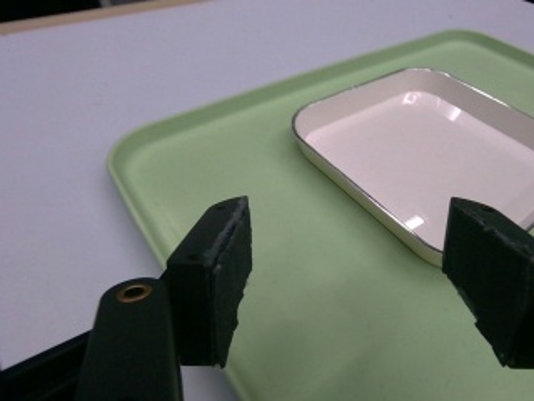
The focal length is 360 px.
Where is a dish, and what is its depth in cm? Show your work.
Pixel: (438, 151)
Edge pixels: (366, 84), (531, 228)
Size in the image = √((531 − 366)² + (228 − 84)²) = 219 px
True size ≈ 15.5 cm
Depth = focal length × true size ÷ size in the image = 360 × 15.5 ÷ 219 = 25.5 cm
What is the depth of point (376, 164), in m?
0.238
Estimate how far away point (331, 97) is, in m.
0.262
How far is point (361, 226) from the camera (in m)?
0.201
